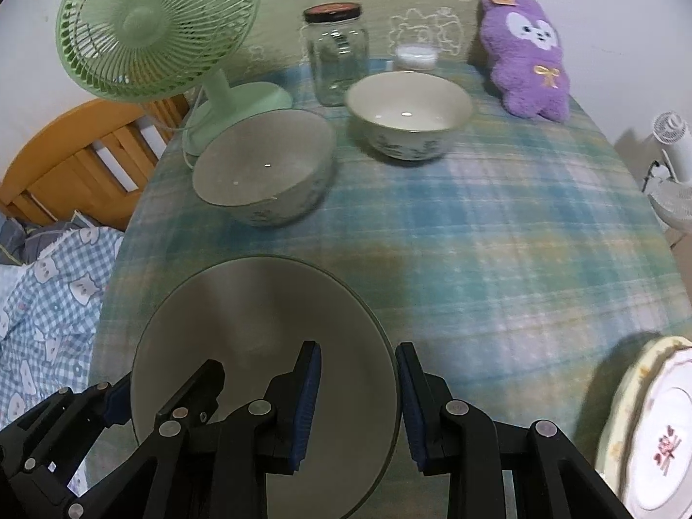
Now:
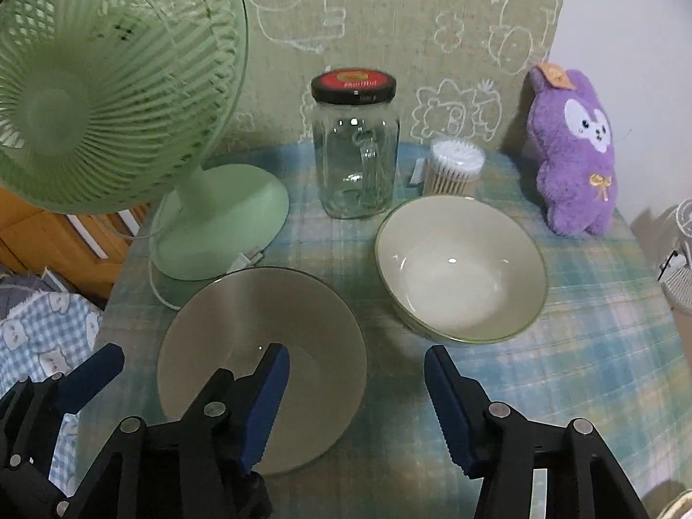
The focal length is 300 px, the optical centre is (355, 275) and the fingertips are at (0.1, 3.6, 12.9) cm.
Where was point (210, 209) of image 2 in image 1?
[232, 108]
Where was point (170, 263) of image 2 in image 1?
[200, 145]
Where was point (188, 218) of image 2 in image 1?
[215, 115]
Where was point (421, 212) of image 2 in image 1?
[382, 82]
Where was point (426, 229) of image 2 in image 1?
[386, 93]
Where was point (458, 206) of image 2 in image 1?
[410, 78]
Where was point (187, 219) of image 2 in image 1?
[215, 116]
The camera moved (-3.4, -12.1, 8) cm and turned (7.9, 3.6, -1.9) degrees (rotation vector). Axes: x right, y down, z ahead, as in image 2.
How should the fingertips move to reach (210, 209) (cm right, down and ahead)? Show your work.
In image 1: (232, 108)
Lens distortion: too large to triangulate
Estimated depth ≈ 28.5 cm
Right of the camera ≈ -15.4 cm
Down from the camera ≈ -6.9 cm
From the fingertips = (right, down, depth) - fingertips = (-15.4, -6.9, 28.5) - (0.1, 3.6, 12.9) = (-15.5, -10.5, 15.6) cm
Is that point where the fingertips would close? no
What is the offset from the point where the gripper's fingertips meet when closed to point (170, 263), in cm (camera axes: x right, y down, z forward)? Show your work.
In image 1: (200, 145)
Lens distortion: too large to triangulate
Estimated depth ≈ 26.5 cm
Right of the camera ≈ -19.0 cm
Down from the camera ≈ -1.3 cm
From the fingertips = (right, down, depth) - fingertips = (-19.0, -1.3, 26.5) - (0.1, 3.6, 12.9) = (-19.1, -4.9, 13.6) cm
Is that point where the fingertips would close? no
